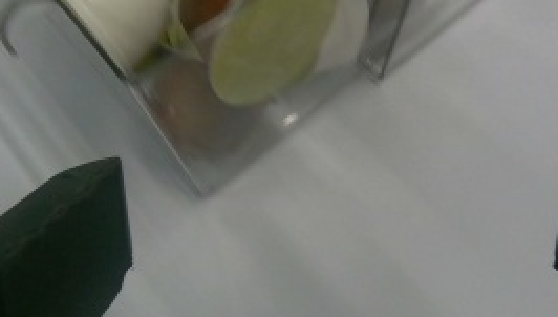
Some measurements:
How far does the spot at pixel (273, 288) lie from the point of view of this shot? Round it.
Approximately 18 cm
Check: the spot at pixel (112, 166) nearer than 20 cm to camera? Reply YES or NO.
YES
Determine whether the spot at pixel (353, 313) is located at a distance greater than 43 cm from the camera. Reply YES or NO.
NO
